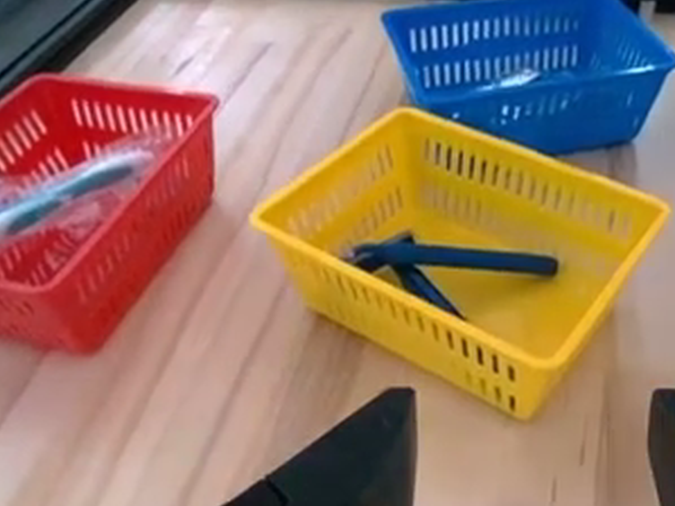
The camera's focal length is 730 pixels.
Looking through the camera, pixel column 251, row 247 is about 401 millimeters away.
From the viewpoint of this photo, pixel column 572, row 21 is 477 millimeters away.
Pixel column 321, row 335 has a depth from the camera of 347 millimeters.
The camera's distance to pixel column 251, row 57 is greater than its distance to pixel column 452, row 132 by 197 millimeters.
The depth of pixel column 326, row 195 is 352 millimeters.
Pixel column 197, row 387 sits 333 millimeters from the camera.
